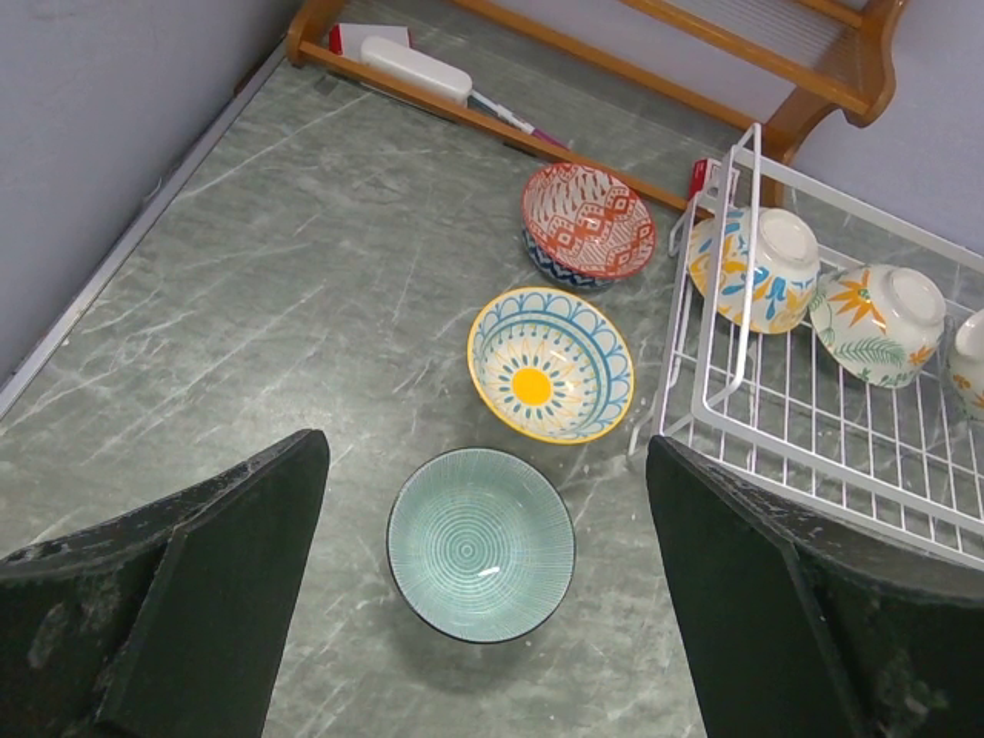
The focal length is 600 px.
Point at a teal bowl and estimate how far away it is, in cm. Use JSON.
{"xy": [480, 531], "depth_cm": 39.4}
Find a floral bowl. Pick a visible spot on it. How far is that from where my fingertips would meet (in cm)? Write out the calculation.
Where the fingertips would meet: pixel (496, 449), depth ≈ 14.9 cm
Floral bowl: pixel (877, 315), depth ≈ 48.9 cm
Ahead = object depth - fingertip depth = 48.9 - 14.9 = 34.0 cm
Right of the fingertips ≈ 31.5 cm
Down from the fingertips ≈ -6.6 cm
Total distance = √(ahead² + right² + down²) = √(34.0² + 31.5² + (-6.6)²) = 46.8 cm
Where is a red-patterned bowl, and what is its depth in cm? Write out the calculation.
Pixel: (586, 219)
Edges: (528, 181), (647, 261)
Size in pixels = √((647 - 528)² + (261 - 181)²) = 143 px
Real size ≈ 11.8 cm
Depth = focal length × real size / size in pixels = 600 × 11.8 / 143 = 49.5 cm
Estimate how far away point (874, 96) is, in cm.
49.2
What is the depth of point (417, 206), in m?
0.520
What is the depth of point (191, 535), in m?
0.085
